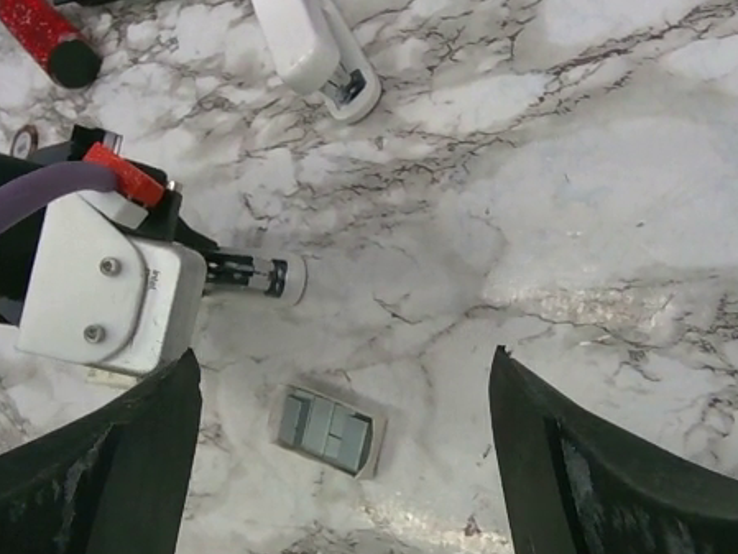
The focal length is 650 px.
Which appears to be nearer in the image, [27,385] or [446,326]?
[446,326]

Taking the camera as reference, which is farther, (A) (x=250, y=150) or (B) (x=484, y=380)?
(A) (x=250, y=150)

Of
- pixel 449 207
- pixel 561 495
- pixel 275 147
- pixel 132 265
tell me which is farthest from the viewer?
pixel 275 147

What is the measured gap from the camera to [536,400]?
113 mm

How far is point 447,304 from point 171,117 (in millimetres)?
246

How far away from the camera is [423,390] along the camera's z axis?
284 mm

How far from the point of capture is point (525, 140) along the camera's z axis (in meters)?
0.277

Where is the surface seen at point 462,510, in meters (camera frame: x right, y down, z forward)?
(0.039, 0.096, 0.264)

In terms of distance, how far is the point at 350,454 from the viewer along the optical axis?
0.286 meters

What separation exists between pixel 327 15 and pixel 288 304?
15.5 centimetres

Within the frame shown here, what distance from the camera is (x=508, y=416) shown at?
0.129 m

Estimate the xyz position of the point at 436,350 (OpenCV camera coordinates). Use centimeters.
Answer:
(3.0, 3.3, 28.3)

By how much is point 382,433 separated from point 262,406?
7.8cm

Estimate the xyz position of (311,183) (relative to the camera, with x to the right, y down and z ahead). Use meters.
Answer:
(-0.030, -0.050, 0.344)

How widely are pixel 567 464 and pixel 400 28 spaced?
0.924 ft

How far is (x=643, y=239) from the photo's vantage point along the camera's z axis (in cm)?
24.2

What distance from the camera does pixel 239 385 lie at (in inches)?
13.71

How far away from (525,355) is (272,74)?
223 millimetres

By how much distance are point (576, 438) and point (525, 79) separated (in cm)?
22.0

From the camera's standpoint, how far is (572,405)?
0.113 m

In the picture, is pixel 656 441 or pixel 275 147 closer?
pixel 656 441

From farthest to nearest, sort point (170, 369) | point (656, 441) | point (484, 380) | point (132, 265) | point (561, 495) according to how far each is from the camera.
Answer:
point (484, 380)
point (656, 441)
point (132, 265)
point (170, 369)
point (561, 495)

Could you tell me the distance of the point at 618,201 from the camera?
250mm
